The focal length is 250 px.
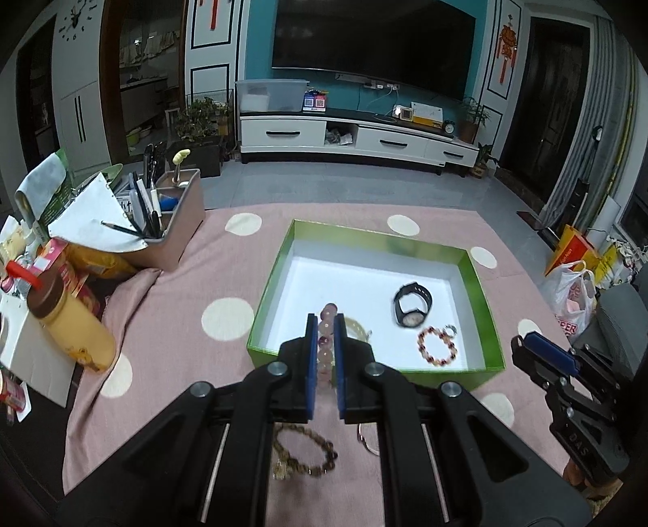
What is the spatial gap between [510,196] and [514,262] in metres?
2.263

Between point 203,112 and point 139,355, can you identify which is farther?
point 203,112

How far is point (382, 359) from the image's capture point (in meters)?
0.281

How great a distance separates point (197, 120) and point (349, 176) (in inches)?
47.01

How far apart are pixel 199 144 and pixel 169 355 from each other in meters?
1.587

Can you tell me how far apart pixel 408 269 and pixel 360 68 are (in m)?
1.836

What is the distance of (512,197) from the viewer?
2005mm

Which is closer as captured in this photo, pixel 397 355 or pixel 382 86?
pixel 397 355

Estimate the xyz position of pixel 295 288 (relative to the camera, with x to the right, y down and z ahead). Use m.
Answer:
(-0.041, 0.045, 0.351)

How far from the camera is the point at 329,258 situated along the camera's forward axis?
1.280ft

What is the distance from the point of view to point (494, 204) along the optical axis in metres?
1.757

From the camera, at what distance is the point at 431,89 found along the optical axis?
1.622 meters

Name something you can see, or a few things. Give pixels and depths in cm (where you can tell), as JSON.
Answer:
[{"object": "silver bangle", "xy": [367, 440]}, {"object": "red bead bracelet", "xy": [438, 345]}, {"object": "pale pink bead bracelet", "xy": [325, 345]}, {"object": "black watch", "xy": [412, 308]}, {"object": "pink dotted cloth", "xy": [182, 308], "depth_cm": 30.1}, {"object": "brown bead bracelet", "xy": [308, 456]}]

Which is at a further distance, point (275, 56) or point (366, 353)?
point (275, 56)

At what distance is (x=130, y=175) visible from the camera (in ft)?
1.159

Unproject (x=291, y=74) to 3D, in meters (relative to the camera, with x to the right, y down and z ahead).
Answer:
(-0.246, -1.393, 1.520)

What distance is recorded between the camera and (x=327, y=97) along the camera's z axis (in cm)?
169.7

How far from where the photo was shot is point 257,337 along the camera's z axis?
236mm
